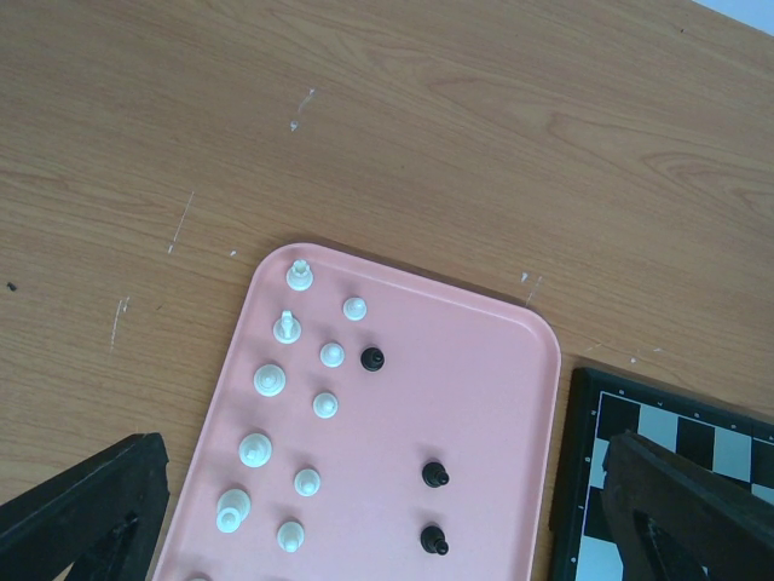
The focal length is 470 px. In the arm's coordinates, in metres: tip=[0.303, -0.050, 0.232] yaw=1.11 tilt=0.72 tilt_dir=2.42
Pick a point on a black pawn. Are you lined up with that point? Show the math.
Black pawn: at (433, 539)
Where the gripper would land if it went straight down: (312, 432)
Error right in the image: about 0.077 m
Error up in the image: about -0.065 m
Image right, in the arm's axes = (cos(yaw), sin(yaw)) = (cos(1.11), sin(1.11)) = (0.445, 0.896)
Image up, in the arm's axes = (-sin(yaw), cos(yaw)) = (-0.896, 0.445)
Move = error right * image right + error up * image up = 0.077 * (0.445, 0.896) + (-0.065) * (-0.896, 0.445) = (0.093, 0.040) m
New position = tip + move = (0.303, -0.050) + (0.093, 0.040) = (0.396, -0.010) m
Distance to move = sqrt(0.093^2 + 0.040^2) = 0.101 m
Lined up (within 0.02 m)? 0.101 >= 0.02, so no
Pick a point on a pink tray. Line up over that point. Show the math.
Pink tray: at (461, 396)
Where the gripper would land if it went straight down: (312, 432)
Error right in the image: about 0.100 m
Error up in the image: about 0.023 m
Image right, in the arm's axes = (cos(yaw), sin(yaw)) = (cos(1.11), sin(1.11)) = (0.445, 0.896)
Image up, in the arm's axes = (-sin(yaw), cos(yaw)) = (-0.896, 0.445)
Move = error right * image right + error up * image up = 0.100 * (0.445, 0.896) + 0.023 * (-0.896, 0.445) = (0.024, 0.100) m
New position = tip + move = (0.303, -0.050) + (0.024, 0.100) = (0.327, 0.050) m
Distance to move = sqrt(0.024^2 + 0.100^2) = 0.103 m
Lined up to begin with (within 0.02 m)? 0.103 >= 0.02, so no
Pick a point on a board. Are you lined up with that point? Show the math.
Board: at (732, 444)
Where the gripper would land if it went straight down: (312, 432)
Error right in the image: about 0.305 m
Error up in the image: about -0.011 m
Image right, in the arm's axes = (cos(yaw), sin(yaw)) = (cos(1.11), sin(1.11)) = (0.445, 0.896)
Image up, in the arm's axes = (-sin(yaw), cos(yaw)) = (-0.896, 0.445)
Move = error right * image right + error up * image up = 0.305 * (0.445, 0.896) + (-0.011) * (-0.896, 0.445) = (0.146, 0.268) m
New position = tip + move = (0.303, -0.050) + (0.146, 0.268) = (0.449, 0.218) m
Distance to move = sqrt(0.146^2 + 0.268^2) = 0.305 m
Lined up (within 0.02 m)? 0.305 >= 0.02, so no
